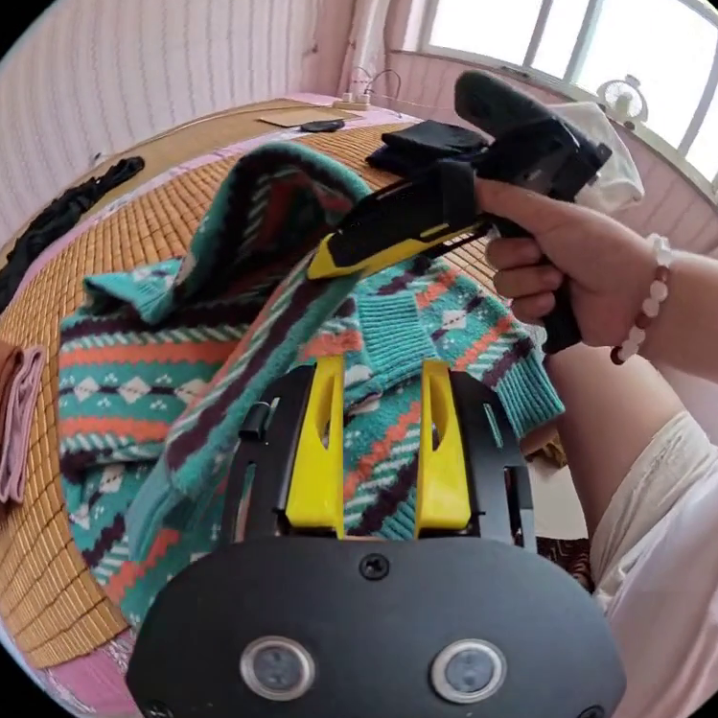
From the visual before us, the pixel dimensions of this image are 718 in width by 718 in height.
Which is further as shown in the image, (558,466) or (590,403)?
(558,466)

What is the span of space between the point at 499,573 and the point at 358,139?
2.968 ft

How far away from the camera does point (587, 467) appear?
21.9cm

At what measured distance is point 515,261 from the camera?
124 millimetres

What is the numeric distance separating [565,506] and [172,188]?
4.426ft

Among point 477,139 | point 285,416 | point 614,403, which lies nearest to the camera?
point 285,416

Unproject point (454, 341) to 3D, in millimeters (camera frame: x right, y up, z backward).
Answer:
(95, 17, -257)

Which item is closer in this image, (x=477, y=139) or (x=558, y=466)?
(x=477, y=139)

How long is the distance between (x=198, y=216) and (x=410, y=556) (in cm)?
55.2

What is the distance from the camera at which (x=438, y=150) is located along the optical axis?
1.433 ft

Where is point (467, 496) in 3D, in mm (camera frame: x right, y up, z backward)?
(29, -38, -64)

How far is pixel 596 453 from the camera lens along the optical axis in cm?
21.0

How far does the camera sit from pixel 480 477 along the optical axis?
0.067 meters

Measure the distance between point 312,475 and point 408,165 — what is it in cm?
60.5

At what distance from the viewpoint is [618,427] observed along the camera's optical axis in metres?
0.194

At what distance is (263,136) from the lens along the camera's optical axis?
0.650 meters

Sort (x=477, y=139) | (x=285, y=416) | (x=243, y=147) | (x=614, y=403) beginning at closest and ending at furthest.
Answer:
(x=285, y=416), (x=614, y=403), (x=477, y=139), (x=243, y=147)

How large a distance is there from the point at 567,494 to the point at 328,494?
899mm

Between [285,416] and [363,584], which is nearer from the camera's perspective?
[363,584]

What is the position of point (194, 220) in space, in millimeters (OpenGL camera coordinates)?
(-299, 243, -395)

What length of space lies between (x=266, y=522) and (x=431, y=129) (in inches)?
29.84

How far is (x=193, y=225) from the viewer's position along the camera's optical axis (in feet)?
1.273

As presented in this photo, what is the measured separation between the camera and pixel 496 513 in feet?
0.191
